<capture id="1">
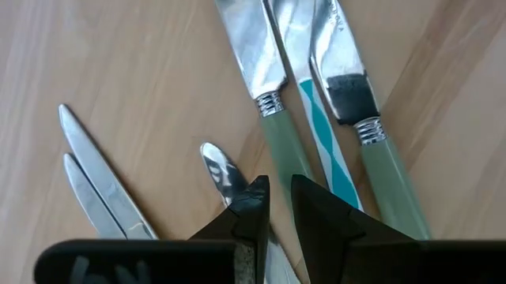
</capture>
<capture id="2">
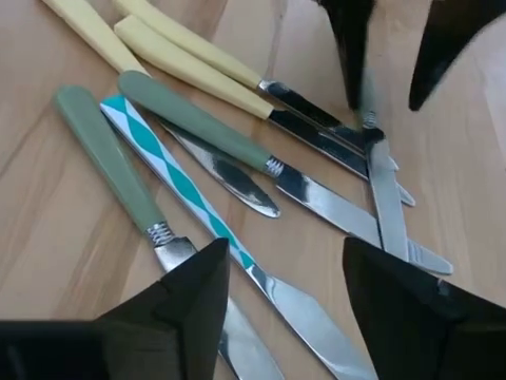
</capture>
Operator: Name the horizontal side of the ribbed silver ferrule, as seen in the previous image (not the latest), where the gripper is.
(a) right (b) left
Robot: b
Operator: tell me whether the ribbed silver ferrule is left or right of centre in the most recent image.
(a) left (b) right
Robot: a
